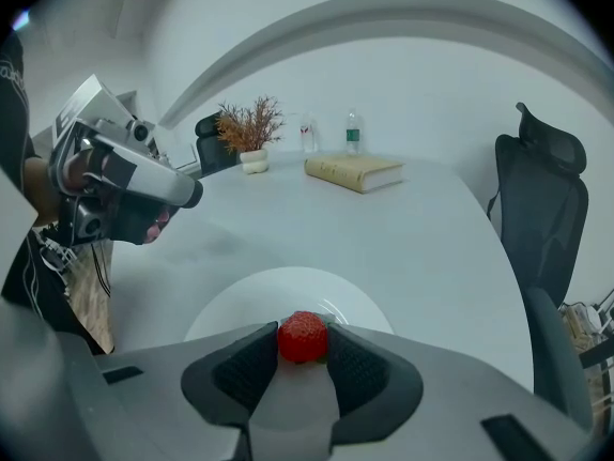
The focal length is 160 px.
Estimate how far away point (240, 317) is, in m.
0.121
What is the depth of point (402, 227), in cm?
20.6
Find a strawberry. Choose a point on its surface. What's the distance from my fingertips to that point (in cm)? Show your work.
Where the fingertips would meet: pixel (293, 324), depth ≈ 10.7 cm
Strawberry: pixel (302, 337), depth ≈ 8.0 cm
Ahead = object depth − fingertip depth = 8.0 − 10.7 = -2.7 cm
Right of the fingertips ≈ 0.6 cm
Down from the fingertips ≈ -0.6 cm
Straight-line distance = √(ahead² + right² + down²) = √((-2.7)² + 0.6² + (-0.6)²) = 2.8 cm
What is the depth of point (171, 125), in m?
1.524
